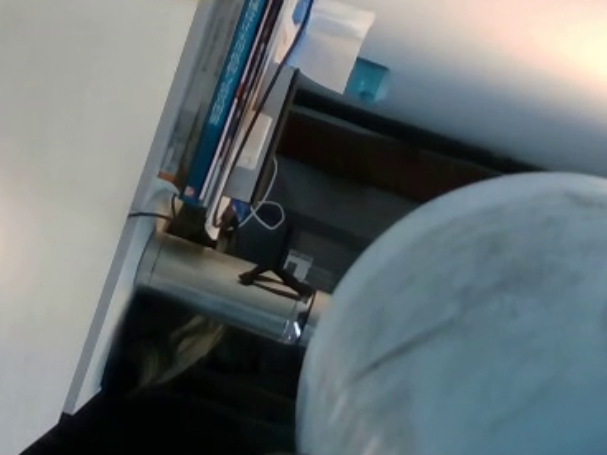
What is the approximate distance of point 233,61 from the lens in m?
1.050

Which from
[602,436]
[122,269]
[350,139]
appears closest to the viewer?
[602,436]

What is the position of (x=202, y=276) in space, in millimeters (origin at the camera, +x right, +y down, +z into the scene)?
(-117, 56, 1141)

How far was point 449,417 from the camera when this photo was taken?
3.70 inches

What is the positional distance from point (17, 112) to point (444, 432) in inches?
20.58

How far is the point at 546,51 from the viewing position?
4.668 feet

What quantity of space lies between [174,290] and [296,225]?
1636mm

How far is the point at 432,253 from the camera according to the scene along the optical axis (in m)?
0.121

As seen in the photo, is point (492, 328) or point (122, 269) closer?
point (492, 328)

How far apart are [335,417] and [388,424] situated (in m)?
0.013

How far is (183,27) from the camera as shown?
970 mm

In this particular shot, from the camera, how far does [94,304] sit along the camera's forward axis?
0.998 meters

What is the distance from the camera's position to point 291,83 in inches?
46.59

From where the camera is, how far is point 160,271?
1138mm

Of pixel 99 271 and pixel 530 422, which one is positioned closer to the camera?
pixel 530 422

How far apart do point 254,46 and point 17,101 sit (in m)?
0.511

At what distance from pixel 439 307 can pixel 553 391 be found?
0.022 metres

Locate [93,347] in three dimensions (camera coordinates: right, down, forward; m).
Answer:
(-0.221, 0.126, 1.031)

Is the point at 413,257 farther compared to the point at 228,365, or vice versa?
the point at 228,365

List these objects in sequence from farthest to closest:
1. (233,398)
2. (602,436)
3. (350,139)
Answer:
(350,139) → (233,398) → (602,436)

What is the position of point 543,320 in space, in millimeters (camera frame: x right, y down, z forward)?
(23, 9, 99)

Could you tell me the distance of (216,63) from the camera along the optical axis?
105.2 centimetres
